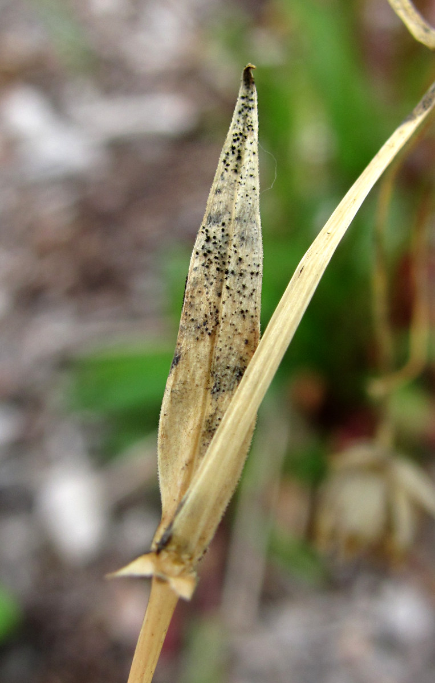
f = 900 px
Input: depth from camera for the brown dried leaf tip at <212, 342>
(in mm)
Output: 70 millimeters
Input: Report the depth value at pixel <203, 301>. (in mm)
Output: 70 millimeters
Input: How distant is pixel <204, 250> from the brown dried leaf tip at <212, 342> in mm?
Output: 7 millimeters
Input: I'd like the distance from the camera to pixel <195, 494>. (in mm)
Output: 67 millimeters
Input: camera to pixel <204, 250> distance pls
(in mm)
Output: 70 millimeters
Input: I'm wondering how far pixel <203, 301> is from pixel <195, 494>. (in mm)
Output: 15 millimeters
Input: Where along the depth axis is pixel <202, 385>, counting from the camera in mm?
Output: 70 millimeters
